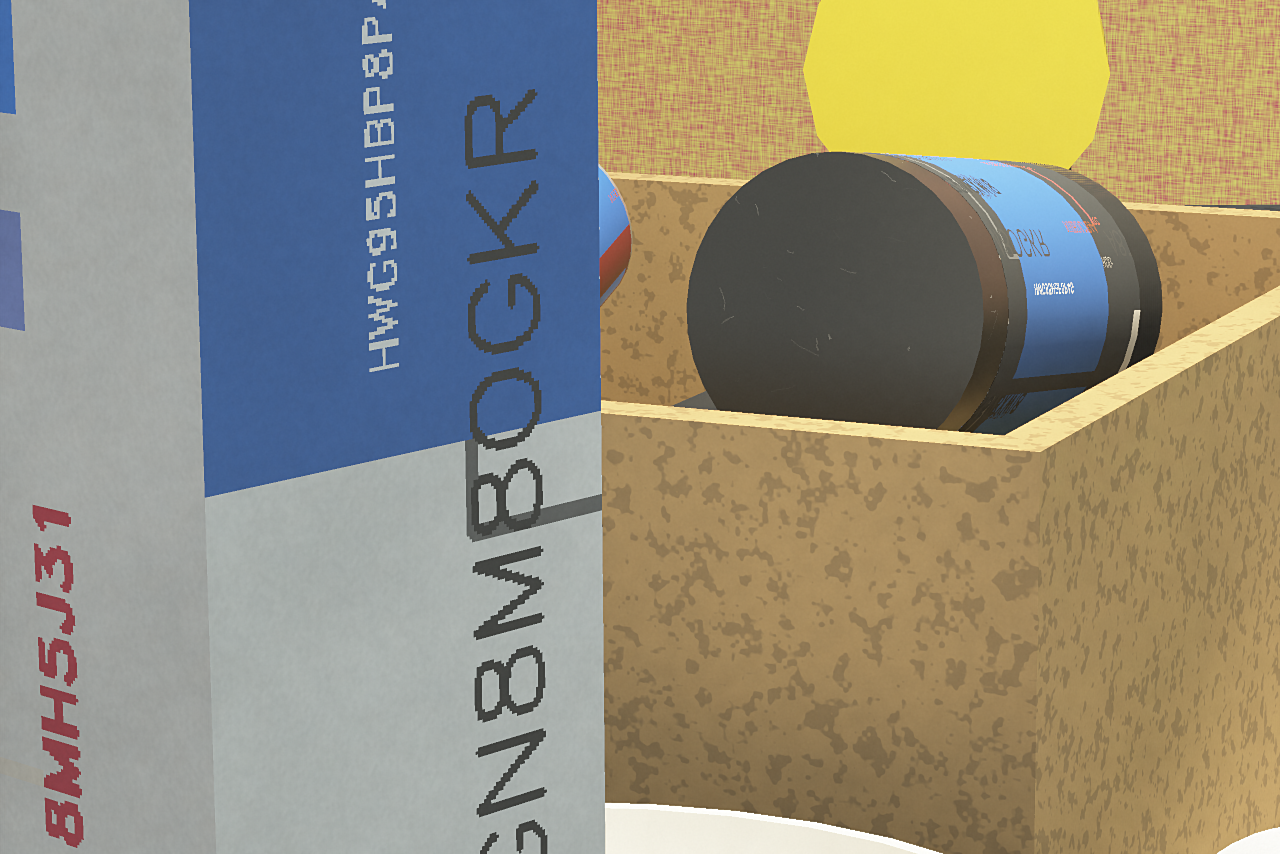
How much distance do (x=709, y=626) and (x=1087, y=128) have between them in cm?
50.6

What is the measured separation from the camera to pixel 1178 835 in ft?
2.535

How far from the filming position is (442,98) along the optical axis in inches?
15.80

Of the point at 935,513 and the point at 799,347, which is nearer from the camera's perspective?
the point at 935,513

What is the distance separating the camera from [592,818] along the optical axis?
43.4 cm

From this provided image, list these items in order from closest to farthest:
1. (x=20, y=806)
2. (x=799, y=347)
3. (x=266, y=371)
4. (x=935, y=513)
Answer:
(x=266, y=371) → (x=20, y=806) → (x=935, y=513) → (x=799, y=347)

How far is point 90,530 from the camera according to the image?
1.306ft

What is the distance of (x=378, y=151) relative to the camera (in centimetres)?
39.5

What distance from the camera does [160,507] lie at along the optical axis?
38.9 centimetres

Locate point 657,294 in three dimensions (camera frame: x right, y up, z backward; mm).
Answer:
(5, 36, -1027)

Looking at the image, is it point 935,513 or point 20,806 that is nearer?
point 20,806

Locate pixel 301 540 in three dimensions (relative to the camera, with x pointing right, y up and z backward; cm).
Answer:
(-3.6, -1.2, -39.5)

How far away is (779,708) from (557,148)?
0.306 meters

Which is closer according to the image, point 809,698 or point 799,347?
point 809,698

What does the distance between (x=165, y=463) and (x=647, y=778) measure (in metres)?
0.345

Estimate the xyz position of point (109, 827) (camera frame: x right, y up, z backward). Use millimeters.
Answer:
(-57, -43, -404)

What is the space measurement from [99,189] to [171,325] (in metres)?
0.017

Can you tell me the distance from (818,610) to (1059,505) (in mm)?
50

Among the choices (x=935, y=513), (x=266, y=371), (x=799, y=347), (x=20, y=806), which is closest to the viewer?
(x=266, y=371)

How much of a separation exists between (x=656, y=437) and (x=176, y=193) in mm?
334

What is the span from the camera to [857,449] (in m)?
0.691

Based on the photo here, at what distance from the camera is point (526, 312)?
1.362ft

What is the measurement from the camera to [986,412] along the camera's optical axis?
2.584ft
